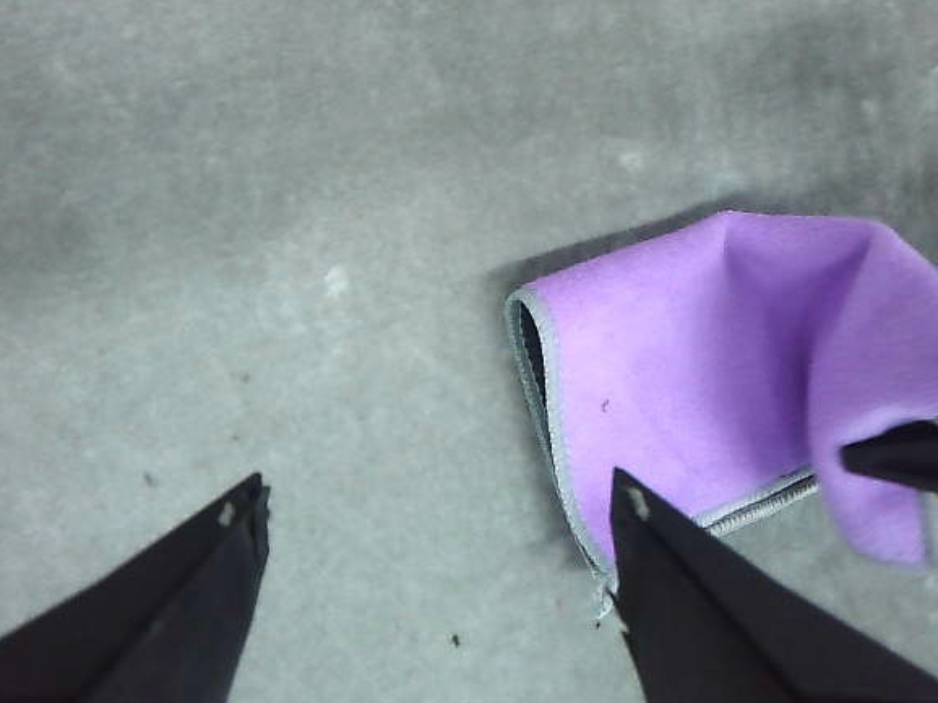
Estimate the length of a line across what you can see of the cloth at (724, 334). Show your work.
Physical span ≈ 13.0 cm
Edge pixels: (716, 215), (738, 526)
Span in pixels = √((738 - 716)² + (526 - 215)²) = 312 px
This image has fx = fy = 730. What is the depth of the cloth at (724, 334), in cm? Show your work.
Distance = focal length × physical span / span in pixels = 730 × 13.0 / 312 = 30.4 cm
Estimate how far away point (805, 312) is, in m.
0.276
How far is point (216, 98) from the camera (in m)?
0.240
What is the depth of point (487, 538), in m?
0.279
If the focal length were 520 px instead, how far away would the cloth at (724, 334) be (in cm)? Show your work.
Distance = focal length × physical span / span in pixels = 520 × 13.0 / 312 = 21.7 cm
